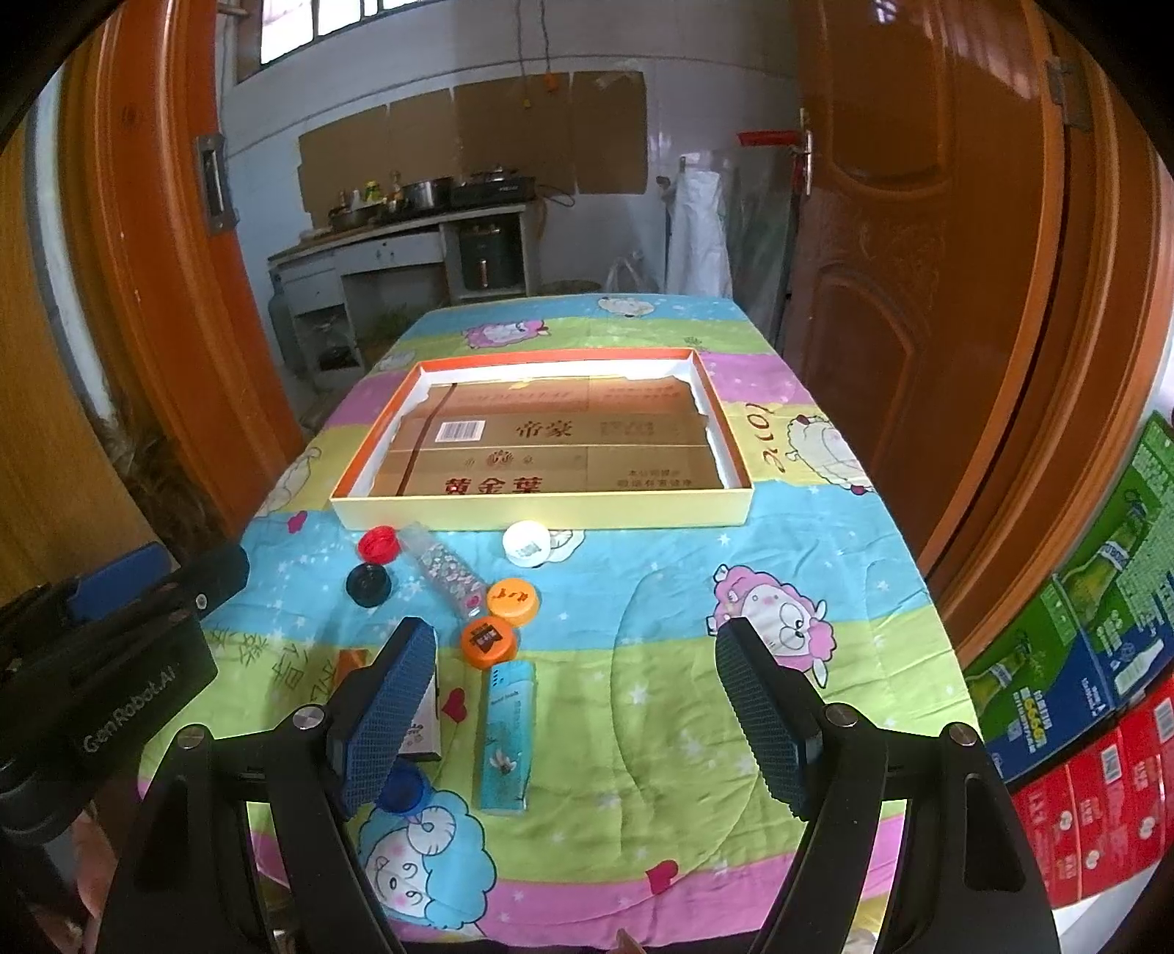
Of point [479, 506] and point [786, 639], point [479, 506] is higher.
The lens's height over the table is 22.0cm.
